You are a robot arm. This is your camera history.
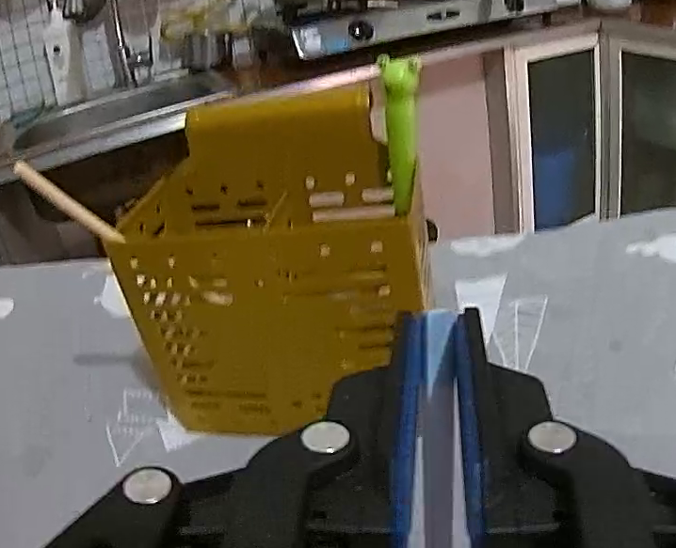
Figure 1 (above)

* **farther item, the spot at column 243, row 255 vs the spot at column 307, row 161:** The spot at column 307, row 161
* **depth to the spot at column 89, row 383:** 38 cm
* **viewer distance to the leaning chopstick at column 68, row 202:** 26 cm
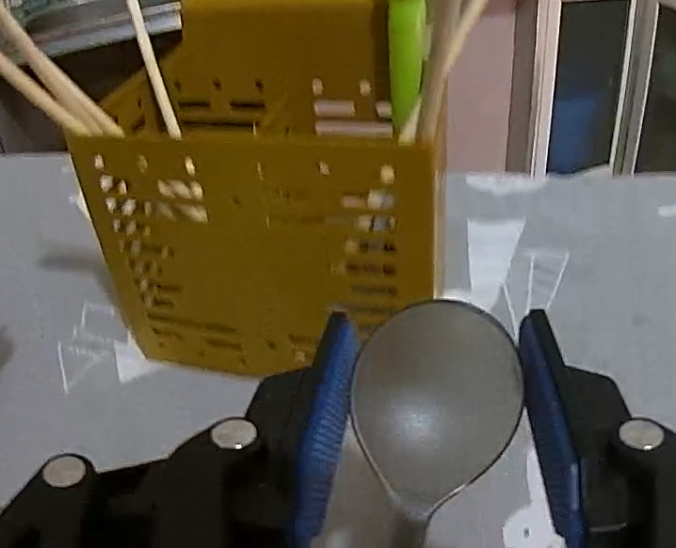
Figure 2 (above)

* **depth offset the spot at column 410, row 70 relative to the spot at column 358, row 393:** 12 cm
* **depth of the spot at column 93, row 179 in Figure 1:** 107 cm
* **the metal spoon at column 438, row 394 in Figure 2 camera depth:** 11 cm
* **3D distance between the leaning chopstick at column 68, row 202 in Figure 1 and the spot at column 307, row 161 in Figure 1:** 13 cm
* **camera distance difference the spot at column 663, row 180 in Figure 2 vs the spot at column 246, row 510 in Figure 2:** 30 cm
